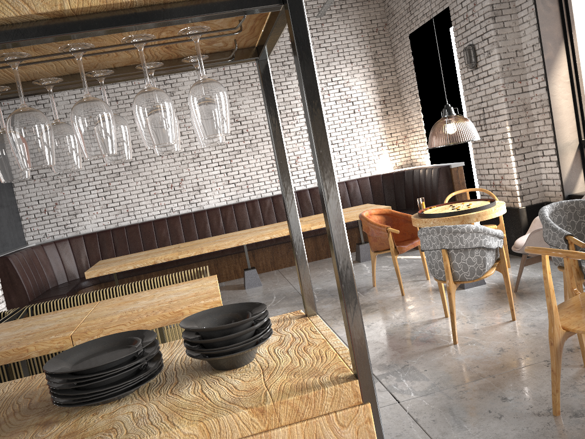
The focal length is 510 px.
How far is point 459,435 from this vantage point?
2.68 m

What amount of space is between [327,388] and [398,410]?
211cm

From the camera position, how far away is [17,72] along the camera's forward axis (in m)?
1.20

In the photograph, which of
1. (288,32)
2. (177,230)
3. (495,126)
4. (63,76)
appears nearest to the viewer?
(63,76)

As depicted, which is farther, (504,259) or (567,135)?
(567,135)

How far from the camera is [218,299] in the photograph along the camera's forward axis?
352cm

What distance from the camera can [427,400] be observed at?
10.2ft

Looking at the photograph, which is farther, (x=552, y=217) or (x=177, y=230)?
(x=177, y=230)

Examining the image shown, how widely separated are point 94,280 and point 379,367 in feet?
17.1

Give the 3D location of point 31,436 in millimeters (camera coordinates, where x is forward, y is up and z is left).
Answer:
(1239, -557, 639)

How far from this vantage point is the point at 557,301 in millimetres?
4338

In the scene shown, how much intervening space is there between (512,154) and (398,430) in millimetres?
4043

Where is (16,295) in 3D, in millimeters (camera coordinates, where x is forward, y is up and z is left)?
(6509, -1106, 3550)

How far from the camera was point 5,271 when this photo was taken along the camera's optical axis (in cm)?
647

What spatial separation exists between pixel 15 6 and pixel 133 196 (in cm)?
781

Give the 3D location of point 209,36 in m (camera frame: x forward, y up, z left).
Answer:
(1.30, 0.44, 0.21)

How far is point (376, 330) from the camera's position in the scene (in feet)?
14.7

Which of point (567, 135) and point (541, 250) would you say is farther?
point (567, 135)

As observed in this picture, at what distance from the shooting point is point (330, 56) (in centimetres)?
905

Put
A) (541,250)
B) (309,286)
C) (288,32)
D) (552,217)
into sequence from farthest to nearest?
(288,32), (552,217), (541,250), (309,286)

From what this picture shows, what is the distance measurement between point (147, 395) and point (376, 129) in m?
8.37

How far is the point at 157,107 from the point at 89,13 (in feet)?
0.81

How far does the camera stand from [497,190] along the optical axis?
6258 millimetres
